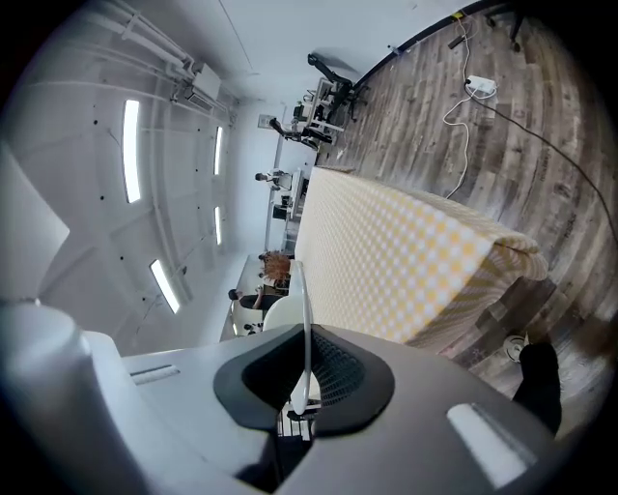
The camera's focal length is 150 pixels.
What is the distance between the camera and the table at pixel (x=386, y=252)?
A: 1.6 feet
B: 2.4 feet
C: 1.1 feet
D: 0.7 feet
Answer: D
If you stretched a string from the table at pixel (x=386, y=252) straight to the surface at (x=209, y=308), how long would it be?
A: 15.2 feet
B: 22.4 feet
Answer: A
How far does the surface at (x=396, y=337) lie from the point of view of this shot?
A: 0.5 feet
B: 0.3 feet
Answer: A
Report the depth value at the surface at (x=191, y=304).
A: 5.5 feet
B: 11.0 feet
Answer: B
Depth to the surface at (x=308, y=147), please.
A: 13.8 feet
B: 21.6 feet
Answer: A
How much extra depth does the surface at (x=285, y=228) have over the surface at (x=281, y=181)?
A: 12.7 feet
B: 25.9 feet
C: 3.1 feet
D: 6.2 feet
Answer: D
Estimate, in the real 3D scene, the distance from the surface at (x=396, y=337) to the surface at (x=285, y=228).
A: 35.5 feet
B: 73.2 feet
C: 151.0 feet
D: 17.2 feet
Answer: D
